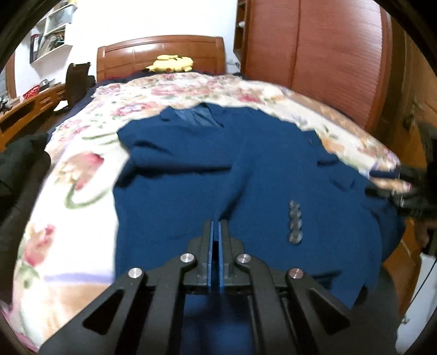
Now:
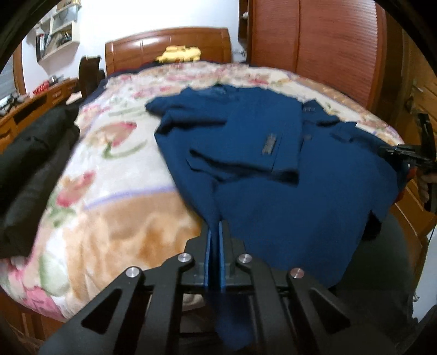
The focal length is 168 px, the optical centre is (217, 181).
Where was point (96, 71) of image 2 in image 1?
[85, 78]
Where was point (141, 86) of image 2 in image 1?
[125, 101]
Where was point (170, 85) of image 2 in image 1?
[153, 102]
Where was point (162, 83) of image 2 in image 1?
[146, 98]
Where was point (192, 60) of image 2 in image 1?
[183, 70]
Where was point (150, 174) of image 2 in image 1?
[104, 246]
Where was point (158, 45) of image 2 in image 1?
[150, 53]
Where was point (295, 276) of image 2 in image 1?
on the gripper
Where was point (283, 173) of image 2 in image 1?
hidden
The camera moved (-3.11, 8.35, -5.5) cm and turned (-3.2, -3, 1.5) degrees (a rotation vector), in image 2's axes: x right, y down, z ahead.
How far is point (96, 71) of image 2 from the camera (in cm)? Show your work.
Match in image 1: (85, 78)
Lens distortion: too large to triangulate
Estimated depth ≈ 94.7 cm
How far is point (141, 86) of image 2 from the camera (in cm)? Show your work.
Match in image 1: (125, 101)
Lens distortion: too large to triangulate
Estimated depth ≈ 77.0 cm
